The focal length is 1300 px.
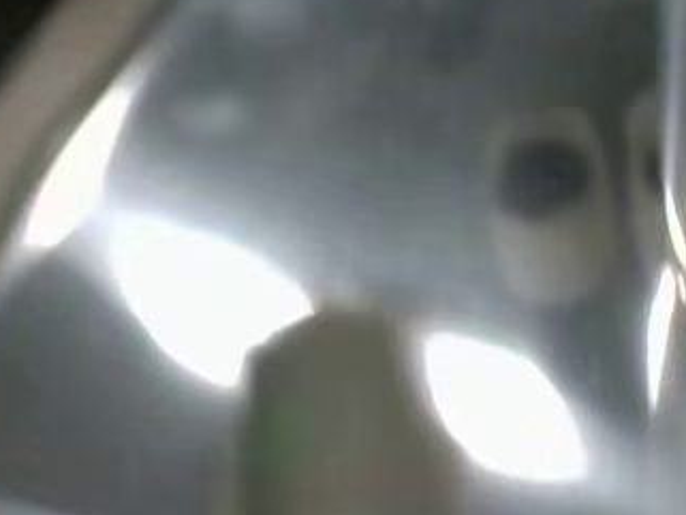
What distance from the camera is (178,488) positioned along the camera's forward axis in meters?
0.198

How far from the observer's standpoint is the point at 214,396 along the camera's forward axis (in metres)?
0.210

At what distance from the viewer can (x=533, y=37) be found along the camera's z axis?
26.5cm

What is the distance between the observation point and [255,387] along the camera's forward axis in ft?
0.689

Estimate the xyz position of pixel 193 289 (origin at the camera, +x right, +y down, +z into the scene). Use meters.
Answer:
(-0.026, 0.006, 0.228)

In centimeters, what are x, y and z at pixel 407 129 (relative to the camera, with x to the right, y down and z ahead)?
(1.2, -2.5, 25.1)

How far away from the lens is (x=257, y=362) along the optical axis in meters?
0.214

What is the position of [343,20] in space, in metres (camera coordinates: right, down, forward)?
(0.000, -0.050, 0.279)

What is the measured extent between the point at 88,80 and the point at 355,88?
5.6 centimetres

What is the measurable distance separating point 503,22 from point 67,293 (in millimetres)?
105

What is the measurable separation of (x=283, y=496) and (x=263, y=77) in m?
0.104

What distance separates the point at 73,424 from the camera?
210 millimetres

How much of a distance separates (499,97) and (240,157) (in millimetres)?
51

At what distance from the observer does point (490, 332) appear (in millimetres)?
211

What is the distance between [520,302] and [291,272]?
0.041 m

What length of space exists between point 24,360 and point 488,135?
0.303 ft

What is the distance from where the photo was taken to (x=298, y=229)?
0.770ft

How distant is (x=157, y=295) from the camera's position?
0.749 ft
